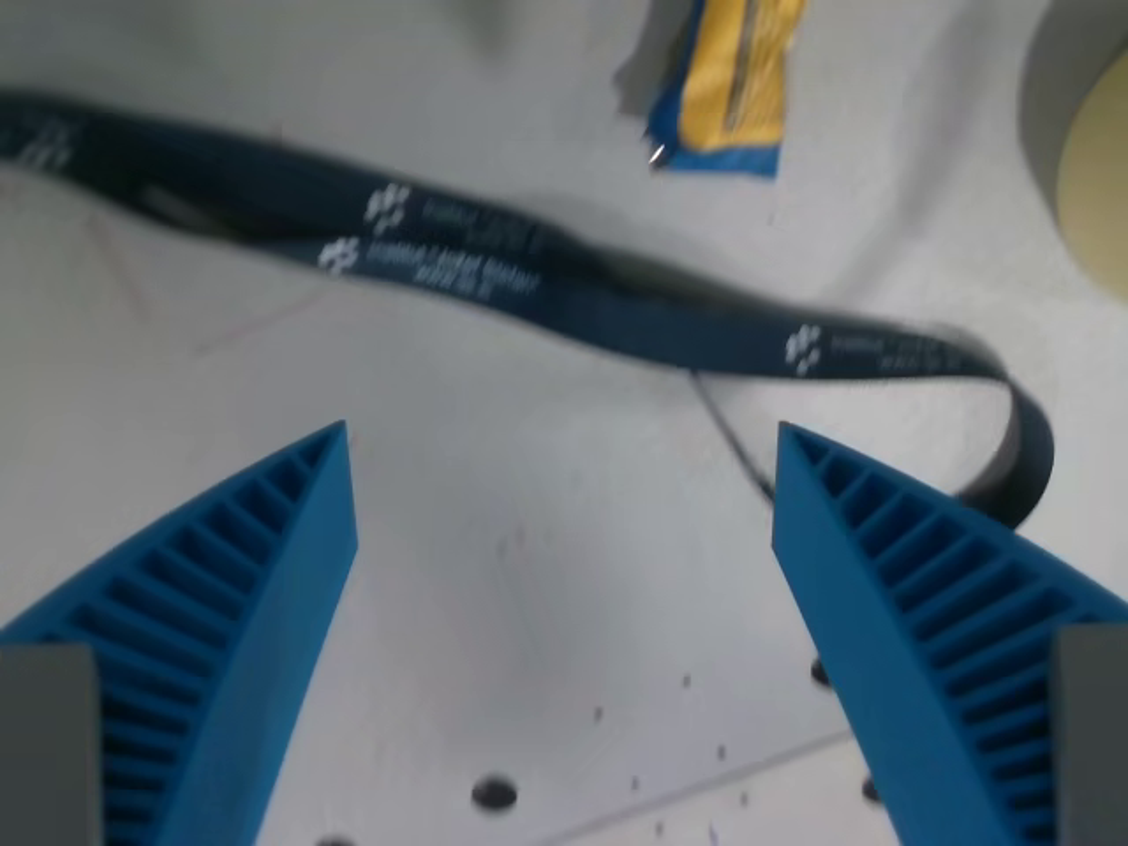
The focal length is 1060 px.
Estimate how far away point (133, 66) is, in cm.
31.1
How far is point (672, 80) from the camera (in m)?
0.296
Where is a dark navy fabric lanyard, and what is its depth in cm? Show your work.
Location: (339, 219)
Endpoints: (45, 97), (1052, 456)
Size in pixels = sqrt((1052 - 45)^2 + (456 - 97)^2) = 1069 px
Actual size: about 33.2 cm
Distance from the camera = focal length * actual size / size in pixels = 1060 * 33.2 / 1069 = 32.9 cm
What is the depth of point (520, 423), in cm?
35.7
